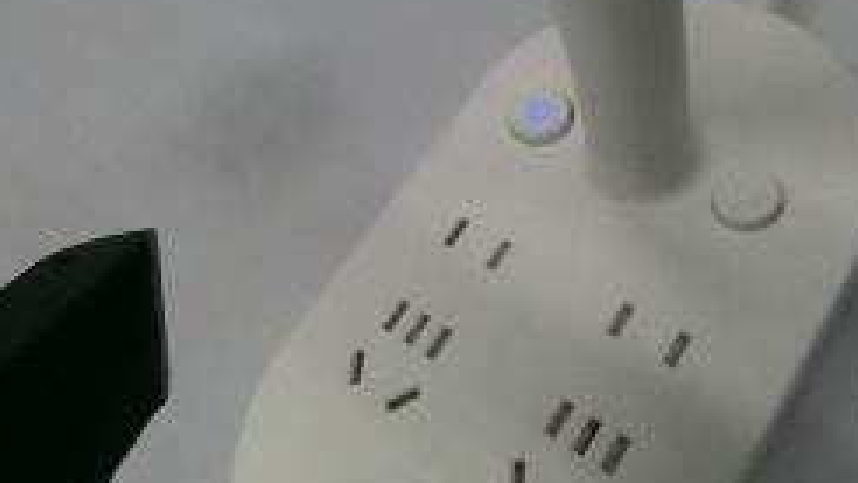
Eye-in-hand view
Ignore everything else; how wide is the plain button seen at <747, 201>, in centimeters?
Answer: 1.4 centimeters.
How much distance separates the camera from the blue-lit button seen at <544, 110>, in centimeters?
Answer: 18.5 centimeters.
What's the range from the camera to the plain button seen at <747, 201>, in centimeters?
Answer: 15.7 centimeters.
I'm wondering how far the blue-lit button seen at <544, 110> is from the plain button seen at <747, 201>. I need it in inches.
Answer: 2.0 inches.
